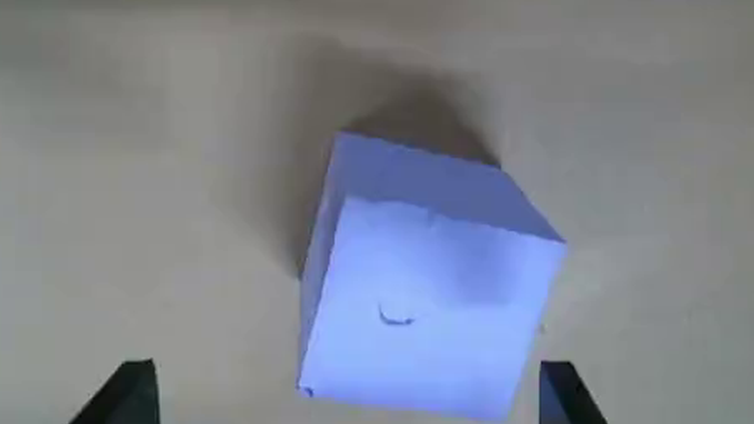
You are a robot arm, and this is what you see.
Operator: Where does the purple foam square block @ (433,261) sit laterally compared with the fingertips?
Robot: 20 millimeters right
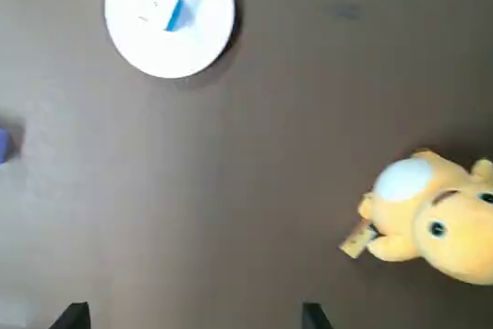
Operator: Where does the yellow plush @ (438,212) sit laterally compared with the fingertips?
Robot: 254 millimeters right
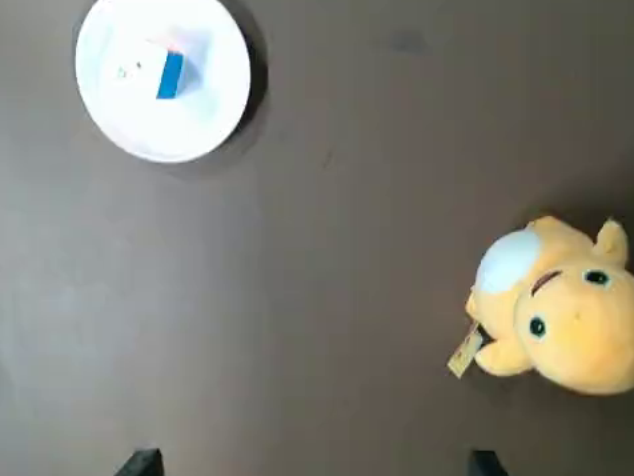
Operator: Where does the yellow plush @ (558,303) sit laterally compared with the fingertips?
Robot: 174 millimeters right
